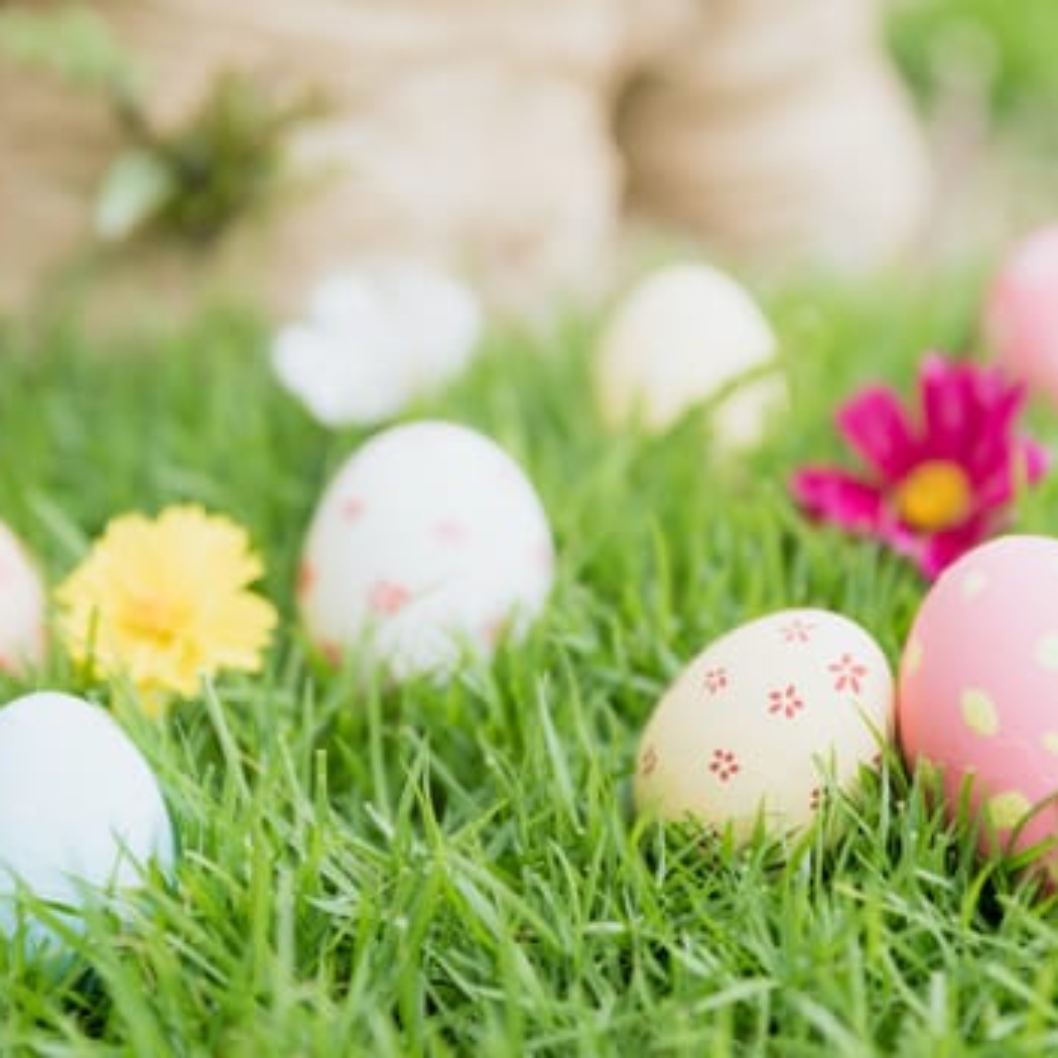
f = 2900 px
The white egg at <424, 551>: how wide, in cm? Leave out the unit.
4.1
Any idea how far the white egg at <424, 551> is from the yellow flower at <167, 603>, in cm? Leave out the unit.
4.6
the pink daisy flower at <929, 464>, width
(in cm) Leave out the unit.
4.5
